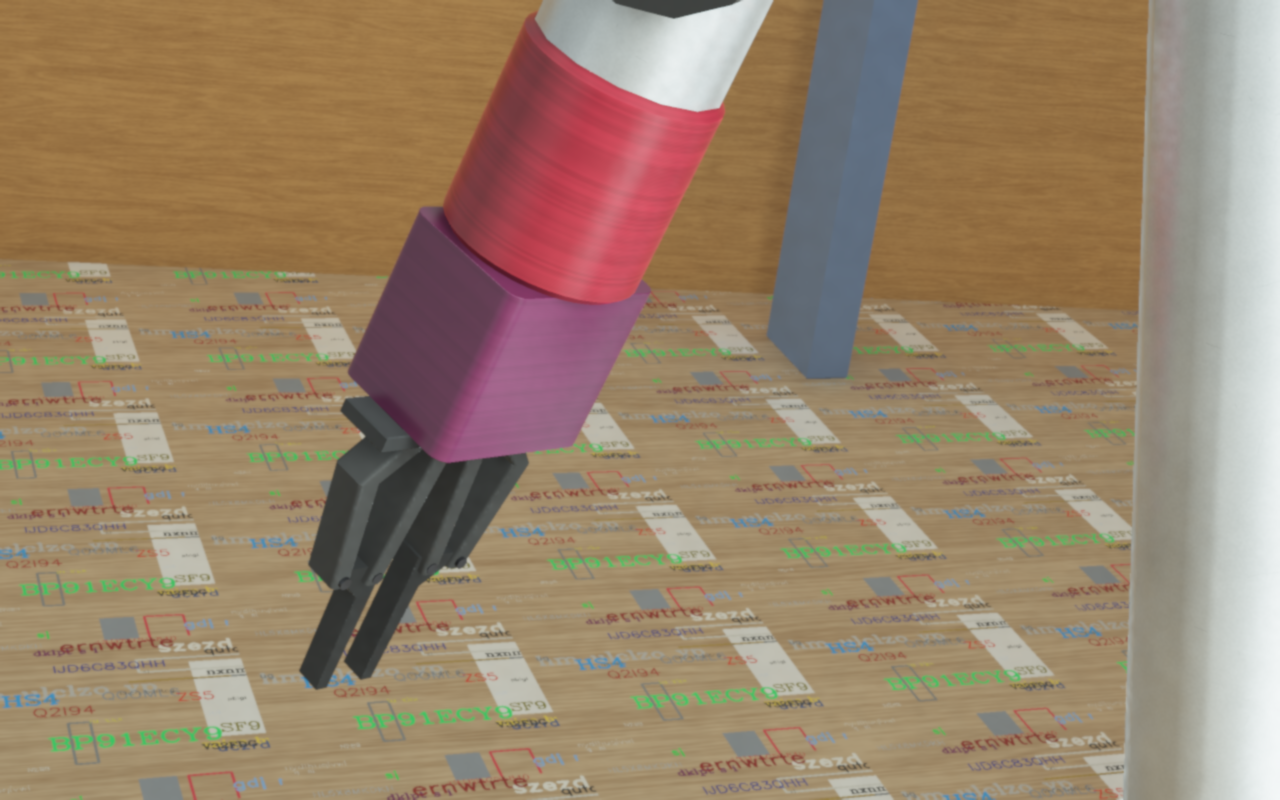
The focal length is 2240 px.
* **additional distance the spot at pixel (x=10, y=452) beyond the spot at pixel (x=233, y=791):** 0.68 m
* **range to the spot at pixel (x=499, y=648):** 2.91 m
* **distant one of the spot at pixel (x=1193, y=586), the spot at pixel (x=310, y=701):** The spot at pixel (x=310, y=701)
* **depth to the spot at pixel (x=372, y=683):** 2.79 m
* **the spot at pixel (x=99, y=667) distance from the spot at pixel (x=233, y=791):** 0.30 m
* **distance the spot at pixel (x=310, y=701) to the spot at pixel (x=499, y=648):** 0.28 m
